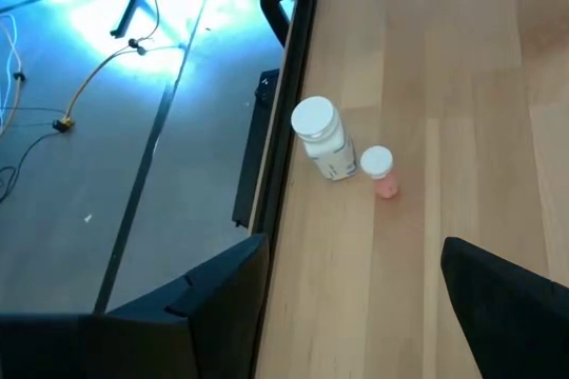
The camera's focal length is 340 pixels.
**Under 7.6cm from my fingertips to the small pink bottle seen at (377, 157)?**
No

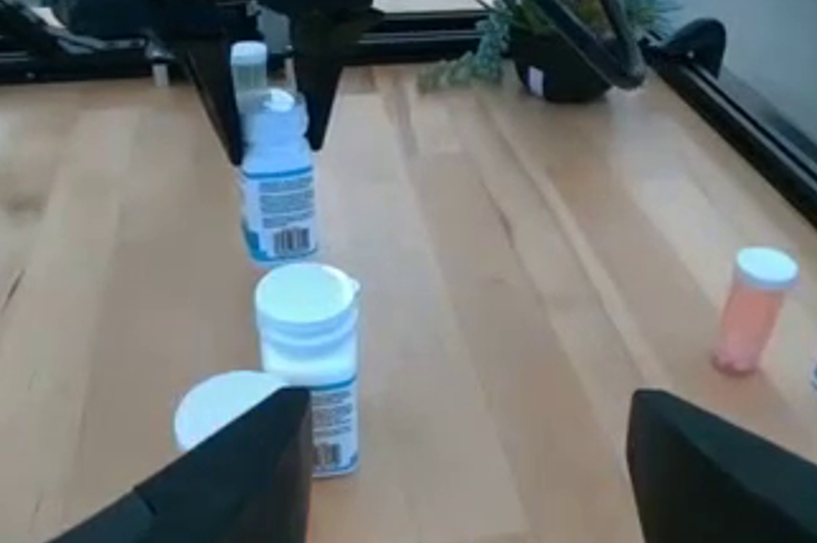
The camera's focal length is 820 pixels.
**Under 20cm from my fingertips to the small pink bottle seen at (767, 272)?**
No

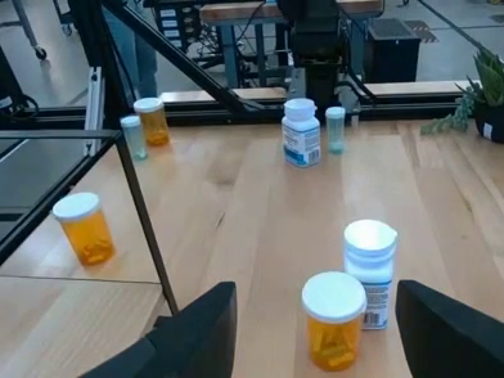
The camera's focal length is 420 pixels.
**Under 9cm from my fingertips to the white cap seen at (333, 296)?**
No

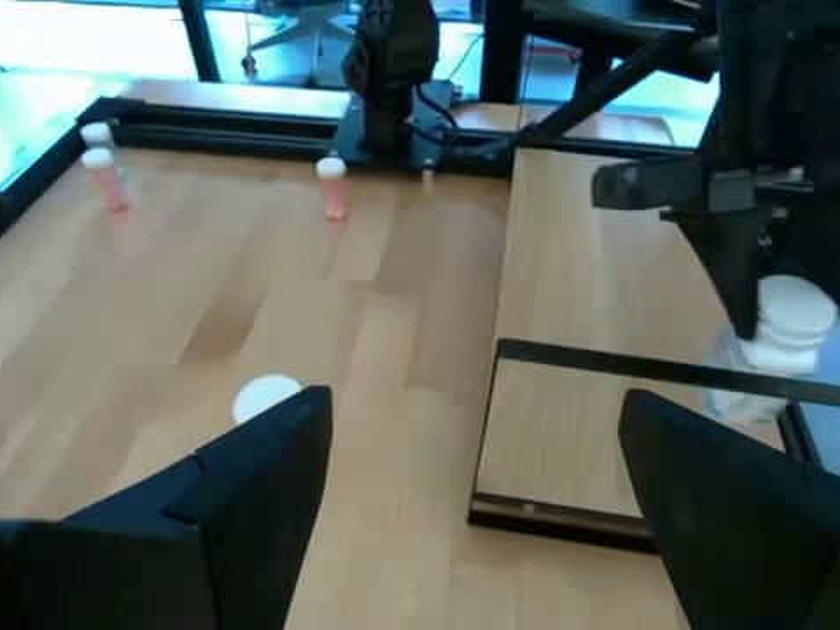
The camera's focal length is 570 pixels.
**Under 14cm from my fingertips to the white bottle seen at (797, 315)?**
No

